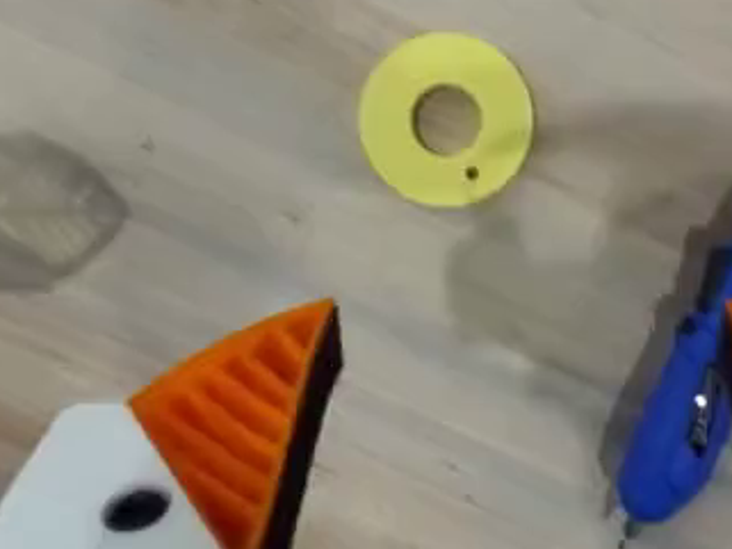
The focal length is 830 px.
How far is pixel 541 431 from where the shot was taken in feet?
1.51

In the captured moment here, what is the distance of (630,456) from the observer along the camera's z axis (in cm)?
41.9

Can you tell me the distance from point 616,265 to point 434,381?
120 mm

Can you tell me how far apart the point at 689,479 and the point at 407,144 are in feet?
0.74

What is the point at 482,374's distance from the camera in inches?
18.10

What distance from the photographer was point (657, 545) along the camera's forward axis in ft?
1.50

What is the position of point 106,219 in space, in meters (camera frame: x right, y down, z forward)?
(-0.138, -0.030, 0.483)

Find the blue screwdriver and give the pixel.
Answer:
[703,367]

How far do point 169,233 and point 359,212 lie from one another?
0.341 ft

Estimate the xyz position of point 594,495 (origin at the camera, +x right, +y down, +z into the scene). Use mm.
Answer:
(129, 126, 460)

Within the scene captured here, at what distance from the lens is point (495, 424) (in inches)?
18.24

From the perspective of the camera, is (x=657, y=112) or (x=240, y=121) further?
(x=240, y=121)

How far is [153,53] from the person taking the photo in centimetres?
46.3

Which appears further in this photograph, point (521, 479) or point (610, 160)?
point (521, 479)

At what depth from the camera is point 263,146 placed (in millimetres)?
460

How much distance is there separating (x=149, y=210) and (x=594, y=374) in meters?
0.26

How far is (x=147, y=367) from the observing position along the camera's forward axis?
49.4cm

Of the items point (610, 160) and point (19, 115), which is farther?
point (19, 115)
